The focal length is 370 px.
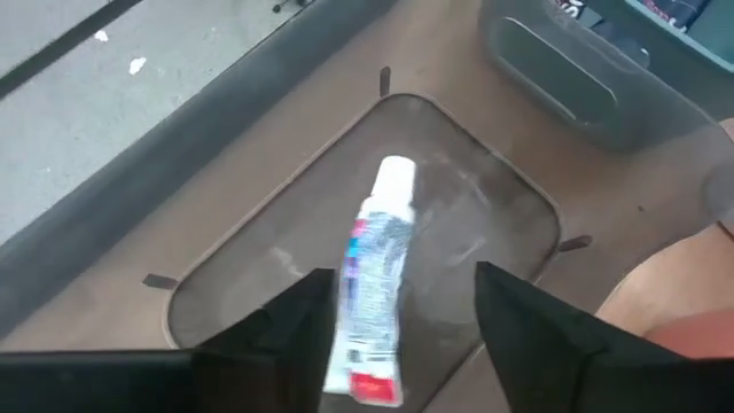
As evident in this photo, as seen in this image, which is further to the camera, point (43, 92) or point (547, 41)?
point (43, 92)

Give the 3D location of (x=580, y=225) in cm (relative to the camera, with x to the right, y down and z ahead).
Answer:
(10.7, 0.8, 18.7)

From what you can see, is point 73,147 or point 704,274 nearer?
point 704,274

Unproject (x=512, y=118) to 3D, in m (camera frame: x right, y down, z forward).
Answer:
(0.077, -0.049, 0.200)

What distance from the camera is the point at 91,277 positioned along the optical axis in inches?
6.95

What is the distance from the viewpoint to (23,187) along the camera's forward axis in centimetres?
106.2

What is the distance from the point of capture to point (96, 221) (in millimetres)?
178

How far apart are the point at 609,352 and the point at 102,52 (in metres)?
1.548

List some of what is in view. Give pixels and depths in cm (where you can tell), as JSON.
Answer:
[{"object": "white tube", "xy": [376, 287]}, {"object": "grey bin", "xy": [247, 270], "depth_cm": 17.9}]

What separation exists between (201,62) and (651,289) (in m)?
1.322

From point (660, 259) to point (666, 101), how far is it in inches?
3.67

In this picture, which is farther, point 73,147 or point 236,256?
point 73,147

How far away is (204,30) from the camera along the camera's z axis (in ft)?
4.008

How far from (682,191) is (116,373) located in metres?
0.248

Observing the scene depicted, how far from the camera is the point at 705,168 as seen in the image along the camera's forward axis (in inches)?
4.75

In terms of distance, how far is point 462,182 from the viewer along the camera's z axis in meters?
0.192

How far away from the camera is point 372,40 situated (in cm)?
21.1

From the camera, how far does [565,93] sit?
16.3cm
